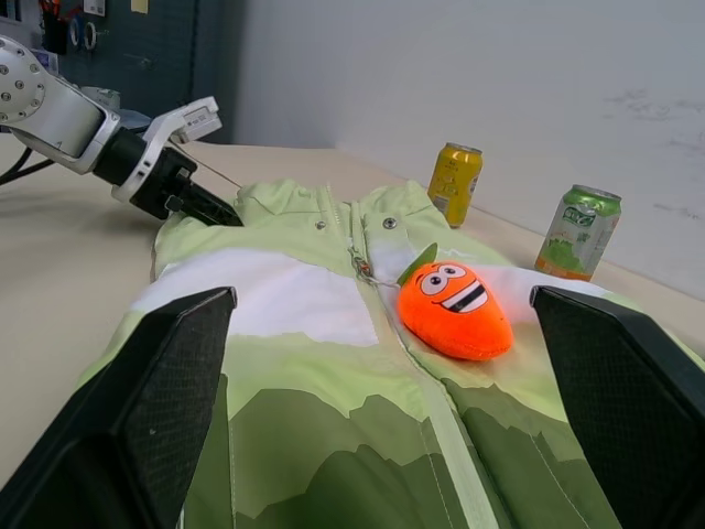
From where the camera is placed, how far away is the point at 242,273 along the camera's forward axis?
12.64 inches

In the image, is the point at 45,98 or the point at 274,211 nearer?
the point at 45,98

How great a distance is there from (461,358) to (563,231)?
0.273 m

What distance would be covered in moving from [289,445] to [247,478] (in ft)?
0.068

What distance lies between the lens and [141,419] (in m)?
0.060

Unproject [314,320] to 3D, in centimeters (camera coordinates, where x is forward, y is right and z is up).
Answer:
(30.4, -2.3, -3.9)

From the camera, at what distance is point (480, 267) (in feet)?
1.223

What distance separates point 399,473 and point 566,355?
4.93 inches

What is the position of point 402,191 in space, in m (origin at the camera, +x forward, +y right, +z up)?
(0.536, 0.066, 0.089)

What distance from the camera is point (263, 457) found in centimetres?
18.2

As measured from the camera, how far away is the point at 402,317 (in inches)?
12.98

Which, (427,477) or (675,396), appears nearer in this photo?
(675,396)

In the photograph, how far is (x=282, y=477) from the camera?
0.175 metres

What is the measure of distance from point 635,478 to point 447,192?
0.572m

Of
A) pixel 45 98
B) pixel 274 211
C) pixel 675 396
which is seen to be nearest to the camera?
pixel 675 396

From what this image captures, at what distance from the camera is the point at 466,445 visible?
0.725 ft

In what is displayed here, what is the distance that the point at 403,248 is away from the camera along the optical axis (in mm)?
428

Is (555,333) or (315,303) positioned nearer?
(555,333)

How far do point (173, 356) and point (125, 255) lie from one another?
13.00 inches

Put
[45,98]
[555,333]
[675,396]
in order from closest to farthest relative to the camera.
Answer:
1. [675,396]
2. [555,333]
3. [45,98]

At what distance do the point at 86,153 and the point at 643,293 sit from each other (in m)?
0.643

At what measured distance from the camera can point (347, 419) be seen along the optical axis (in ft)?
0.683

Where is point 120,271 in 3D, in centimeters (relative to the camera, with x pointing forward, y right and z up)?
(33.6, -17.6, -0.6)
